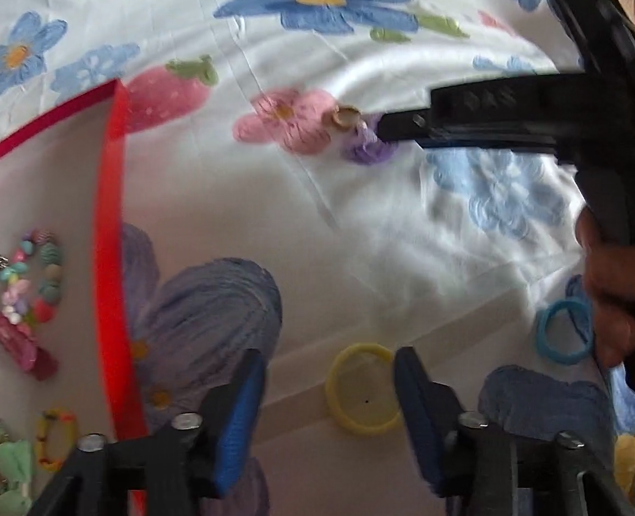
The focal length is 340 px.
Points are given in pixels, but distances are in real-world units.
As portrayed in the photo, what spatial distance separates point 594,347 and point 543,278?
0.052 metres

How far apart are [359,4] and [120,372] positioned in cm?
49.6

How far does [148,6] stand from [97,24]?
0.073 meters

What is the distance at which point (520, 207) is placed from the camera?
0.204m

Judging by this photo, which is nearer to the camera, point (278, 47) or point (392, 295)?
point (392, 295)

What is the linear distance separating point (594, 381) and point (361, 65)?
0.302 meters

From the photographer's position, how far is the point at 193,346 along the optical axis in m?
0.140

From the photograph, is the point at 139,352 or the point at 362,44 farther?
the point at 362,44

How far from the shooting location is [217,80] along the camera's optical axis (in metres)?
0.263

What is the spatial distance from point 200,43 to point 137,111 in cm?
11.9

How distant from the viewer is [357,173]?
0.689ft

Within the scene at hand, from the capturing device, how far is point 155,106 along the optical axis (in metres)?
0.248

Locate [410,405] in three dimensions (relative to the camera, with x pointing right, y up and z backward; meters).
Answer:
(0.027, -0.043, -0.090)

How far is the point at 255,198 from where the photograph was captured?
0.622 feet

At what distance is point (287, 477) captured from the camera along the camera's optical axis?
11.3 cm

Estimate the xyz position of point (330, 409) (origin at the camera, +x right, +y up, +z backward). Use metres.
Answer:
(0.005, -0.061, -0.128)

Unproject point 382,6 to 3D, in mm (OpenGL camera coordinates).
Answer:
(87, 357, -377)

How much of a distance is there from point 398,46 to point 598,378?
1.149 ft

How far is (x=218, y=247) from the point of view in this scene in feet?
0.544

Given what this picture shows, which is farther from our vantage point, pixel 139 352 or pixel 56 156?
pixel 56 156

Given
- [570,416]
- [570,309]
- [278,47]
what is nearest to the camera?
[570,416]

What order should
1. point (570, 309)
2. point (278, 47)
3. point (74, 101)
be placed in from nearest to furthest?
point (570, 309), point (74, 101), point (278, 47)

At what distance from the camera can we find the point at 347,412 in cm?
12.7
